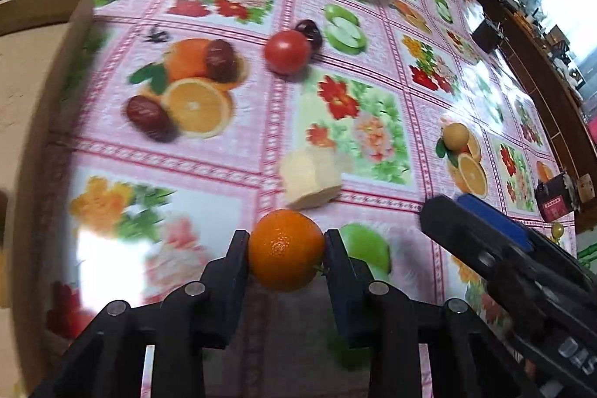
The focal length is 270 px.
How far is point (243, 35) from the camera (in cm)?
19.8
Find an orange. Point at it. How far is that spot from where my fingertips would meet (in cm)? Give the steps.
Where the fingertips would meet: at (285, 238), depth ≈ 13.1 cm
Orange: at (286, 250), depth ≈ 10.1 cm
Ahead = object depth − fingertip depth = 10.1 − 13.1 = -3.0 cm
Right of the fingertips ≈ 0.1 cm
Down from the fingertips ≈ -0.3 cm
Straight-line distance = √(ahead² + right² + down²) = √((-3.0)² + 0.1² + (-0.3)²) = 3.0 cm
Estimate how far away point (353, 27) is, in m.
0.251
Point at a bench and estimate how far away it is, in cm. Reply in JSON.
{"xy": [256, 126], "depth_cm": 16.3}
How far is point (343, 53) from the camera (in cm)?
22.5
